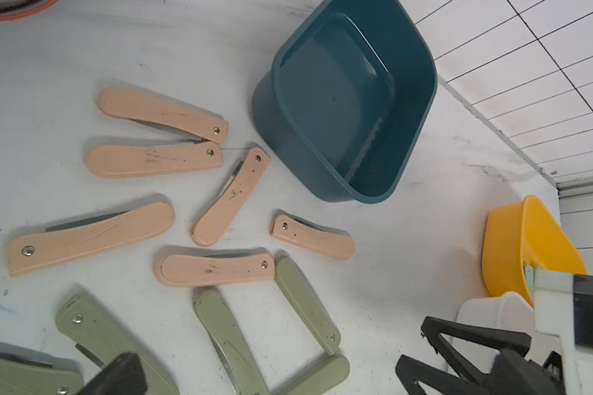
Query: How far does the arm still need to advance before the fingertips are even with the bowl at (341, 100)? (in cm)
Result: 34.7 centimeters
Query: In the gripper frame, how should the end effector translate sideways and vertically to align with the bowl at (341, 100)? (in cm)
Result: Right by 4.0 centimeters; down by 3.9 centimeters
